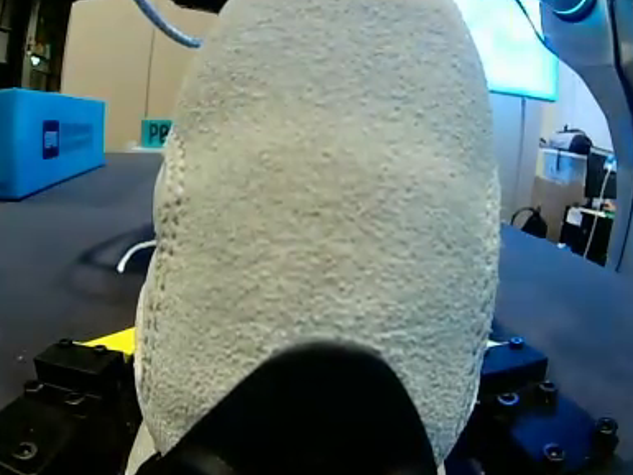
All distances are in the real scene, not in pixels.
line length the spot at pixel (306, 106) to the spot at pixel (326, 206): 16 millimetres
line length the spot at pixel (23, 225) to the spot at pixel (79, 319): 192 millimetres
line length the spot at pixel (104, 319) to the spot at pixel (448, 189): 172 millimetres
